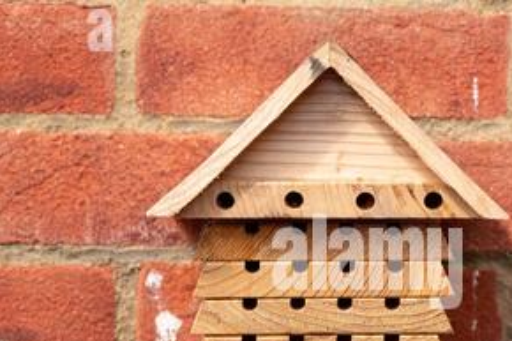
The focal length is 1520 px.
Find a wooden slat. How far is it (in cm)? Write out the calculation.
Location: (325, 200)
Endpoints: (195, 200), (463, 204)
Span in pixels = √((463 - 195)² + (204 - 200)²) = 268 px
Physical span ≈ 14.6 cm
Depth = focal length × physical span / span in pixels = 1520 × 14.6 / 268 = 82.8 cm
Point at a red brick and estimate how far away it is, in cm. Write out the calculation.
Location: (283, 41)
Endpoints: (138, 55), (505, 59)
Span in pixels = √((505 - 138)² + (59 - 55)²) = 367 px
Physical span ≈ 21.9 cm
Depth = focal length × physical span / span in pixels = 1520 × 21.9 / 367 = 90.7 cm
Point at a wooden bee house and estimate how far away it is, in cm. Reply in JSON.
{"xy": [322, 317], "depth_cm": 83.6}
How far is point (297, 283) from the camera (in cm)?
83.6
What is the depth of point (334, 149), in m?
0.83
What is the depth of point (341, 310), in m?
0.84
